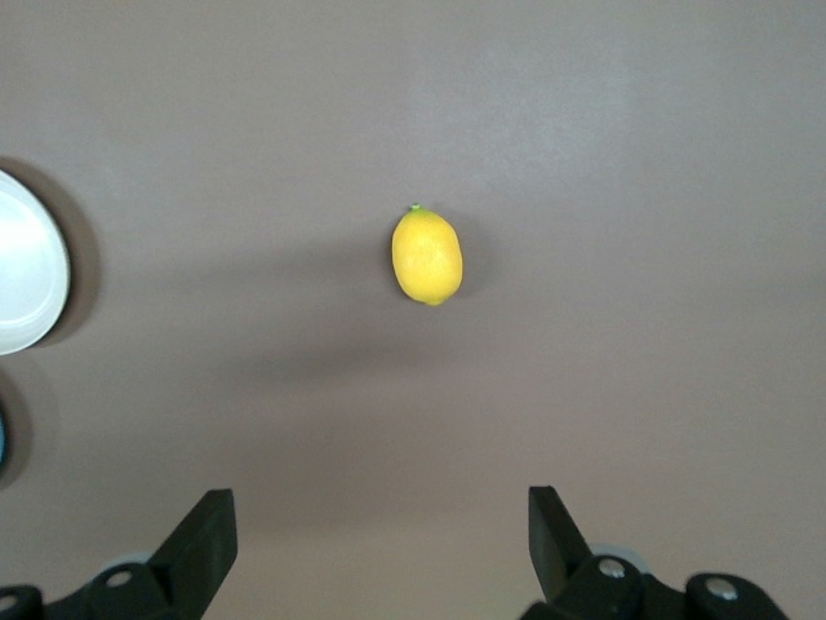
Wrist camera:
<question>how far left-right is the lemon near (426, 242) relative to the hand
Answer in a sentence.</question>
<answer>The side offset from the fingertips to the lemon near (426, 242) works out to 0.9 inches to the right.</answer>
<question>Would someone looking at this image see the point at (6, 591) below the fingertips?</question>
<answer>Yes.</answer>
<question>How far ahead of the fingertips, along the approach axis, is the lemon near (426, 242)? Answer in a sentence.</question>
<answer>Only counting the approach direction, the lemon near (426, 242) is forward of the fingertip plane by 10.8 inches.</answer>
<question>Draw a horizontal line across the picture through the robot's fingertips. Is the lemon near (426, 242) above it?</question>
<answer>Yes.</answer>
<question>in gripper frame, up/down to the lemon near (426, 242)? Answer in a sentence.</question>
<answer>In end-effector coordinates, the vertical delta from the gripper's pointing axis to the lemon near (426, 242) is 3.5 inches up.</answer>
